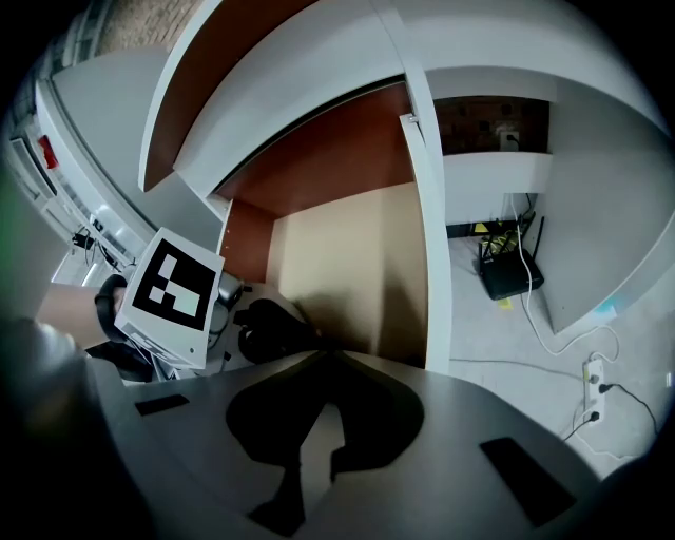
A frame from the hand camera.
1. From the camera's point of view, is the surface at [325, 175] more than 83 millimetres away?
Yes
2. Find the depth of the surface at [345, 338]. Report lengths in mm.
203 millimetres
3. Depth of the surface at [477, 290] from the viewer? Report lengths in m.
0.50 metres
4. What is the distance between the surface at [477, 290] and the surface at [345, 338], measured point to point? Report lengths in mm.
609 millimetres
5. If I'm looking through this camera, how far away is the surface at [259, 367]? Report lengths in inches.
3 inches
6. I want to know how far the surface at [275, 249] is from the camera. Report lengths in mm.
296 millimetres
